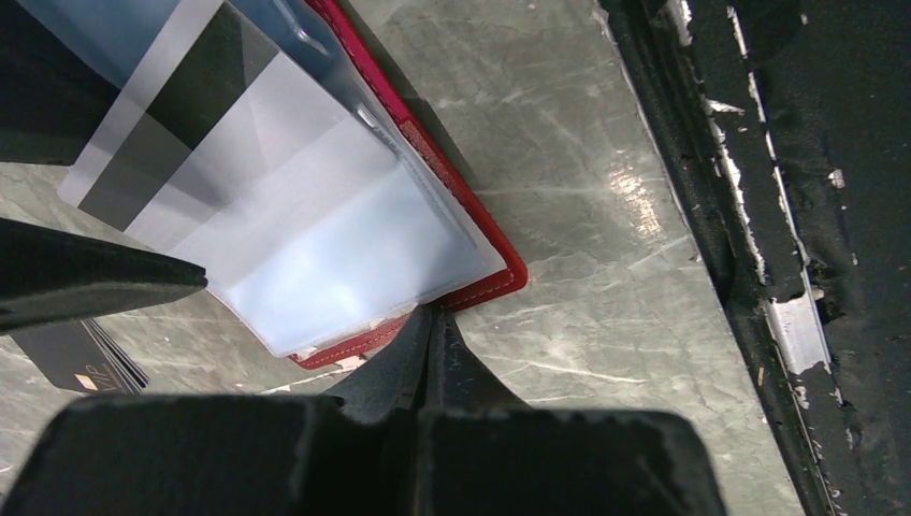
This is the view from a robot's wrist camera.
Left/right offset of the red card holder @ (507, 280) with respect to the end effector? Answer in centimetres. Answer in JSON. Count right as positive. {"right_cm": 2.2}
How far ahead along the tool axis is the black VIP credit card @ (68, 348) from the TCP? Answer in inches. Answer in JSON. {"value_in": 0.9}
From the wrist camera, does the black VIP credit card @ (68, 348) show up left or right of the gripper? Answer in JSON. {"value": "left"}
